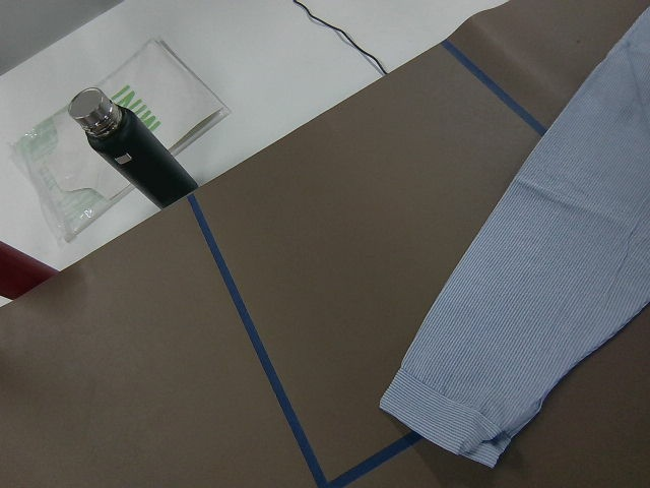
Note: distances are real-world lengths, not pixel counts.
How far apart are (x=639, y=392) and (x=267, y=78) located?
0.719 meters

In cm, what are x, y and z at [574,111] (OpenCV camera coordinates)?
(28.6, -15.6, 54.2)

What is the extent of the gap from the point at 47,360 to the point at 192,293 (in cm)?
19.9

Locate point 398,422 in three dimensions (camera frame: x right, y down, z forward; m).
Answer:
(0.070, 0.167, 0.450)

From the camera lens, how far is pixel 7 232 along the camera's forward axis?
84.6cm

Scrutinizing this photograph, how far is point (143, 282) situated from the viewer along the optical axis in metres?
0.590

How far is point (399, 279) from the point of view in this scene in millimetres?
511

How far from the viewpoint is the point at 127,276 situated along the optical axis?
600mm

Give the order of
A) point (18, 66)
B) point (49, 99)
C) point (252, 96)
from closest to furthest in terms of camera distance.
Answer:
point (252, 96), point (49, 99), point (18, 66)

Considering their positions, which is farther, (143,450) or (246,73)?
(246,73)

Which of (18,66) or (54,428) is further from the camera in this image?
(18,66)

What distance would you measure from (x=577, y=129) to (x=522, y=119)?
6.0 centimetres

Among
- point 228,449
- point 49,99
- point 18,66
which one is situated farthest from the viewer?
point 18,66

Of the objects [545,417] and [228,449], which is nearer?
[545,417]

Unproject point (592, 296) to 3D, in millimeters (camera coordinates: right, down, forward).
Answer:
(258, 48, 456)

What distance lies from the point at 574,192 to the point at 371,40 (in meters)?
0.478

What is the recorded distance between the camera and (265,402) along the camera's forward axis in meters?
0.489

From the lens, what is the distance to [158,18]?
99.7cm

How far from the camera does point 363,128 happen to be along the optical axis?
24.00 inches

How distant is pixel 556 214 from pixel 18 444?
0.650 meters

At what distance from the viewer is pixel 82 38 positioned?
3.406 feet

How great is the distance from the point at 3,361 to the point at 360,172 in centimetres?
50.6

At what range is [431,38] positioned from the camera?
0.792 m
